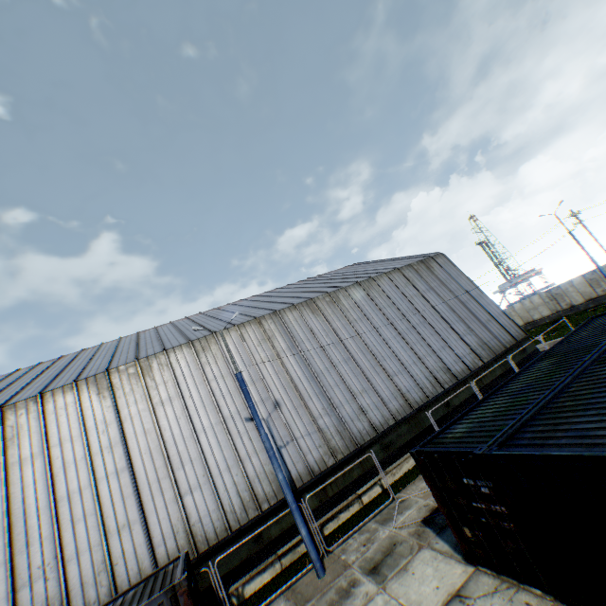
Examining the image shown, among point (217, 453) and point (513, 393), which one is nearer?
point (513, 393)

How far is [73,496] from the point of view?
41.9ft

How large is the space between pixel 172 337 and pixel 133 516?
10.5 m

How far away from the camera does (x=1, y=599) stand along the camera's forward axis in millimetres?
10727

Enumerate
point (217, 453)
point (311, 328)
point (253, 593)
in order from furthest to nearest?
point (311, 328)
point (217, 453)
point (253, 593)

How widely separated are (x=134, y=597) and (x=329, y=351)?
13.6 meters

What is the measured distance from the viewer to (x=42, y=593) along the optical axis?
36.1 ft

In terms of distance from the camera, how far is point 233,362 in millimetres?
12875

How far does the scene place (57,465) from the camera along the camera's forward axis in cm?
1327

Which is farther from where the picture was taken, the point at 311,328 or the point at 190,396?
the point at 311,328

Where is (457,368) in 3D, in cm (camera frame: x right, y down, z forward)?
(1054, 448, 2062)

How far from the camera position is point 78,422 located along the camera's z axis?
1438 cm

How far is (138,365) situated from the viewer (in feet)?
53.8

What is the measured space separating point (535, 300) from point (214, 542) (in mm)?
43020

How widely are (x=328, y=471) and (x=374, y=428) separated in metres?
3.61

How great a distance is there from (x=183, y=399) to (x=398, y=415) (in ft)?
39.8

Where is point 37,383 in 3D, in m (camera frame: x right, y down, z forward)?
(-15.12, 4.61, 17.25)

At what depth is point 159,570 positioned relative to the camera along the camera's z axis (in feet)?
32.2

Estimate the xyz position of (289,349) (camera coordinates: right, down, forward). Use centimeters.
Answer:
(-86, 293, 1894)

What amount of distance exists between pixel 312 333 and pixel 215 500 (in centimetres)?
1042

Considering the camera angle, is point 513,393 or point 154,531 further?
point 154,531

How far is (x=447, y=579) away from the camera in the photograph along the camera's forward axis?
7922 millimetres

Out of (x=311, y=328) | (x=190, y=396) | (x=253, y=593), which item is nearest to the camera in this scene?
(x=253, y=593)
